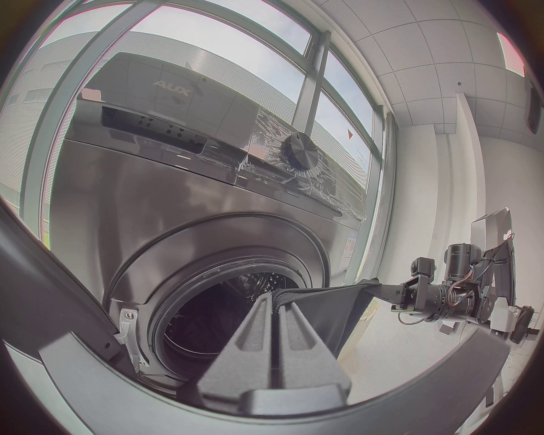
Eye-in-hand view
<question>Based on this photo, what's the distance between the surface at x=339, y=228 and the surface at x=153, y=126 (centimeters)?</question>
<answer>Estimated: 35.6 cm.</answer>
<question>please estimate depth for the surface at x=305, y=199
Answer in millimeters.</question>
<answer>Maybe 234 mm.</answer>
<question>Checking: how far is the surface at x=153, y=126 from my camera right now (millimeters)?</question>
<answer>The depth is 106 mm.</answer>
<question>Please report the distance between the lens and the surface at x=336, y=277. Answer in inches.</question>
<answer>Estimated at 14.0 in.</answer>
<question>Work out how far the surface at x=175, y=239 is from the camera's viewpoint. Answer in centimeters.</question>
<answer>About 14.6 cm.</answer>
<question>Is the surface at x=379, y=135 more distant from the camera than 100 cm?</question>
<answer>yes</answer>
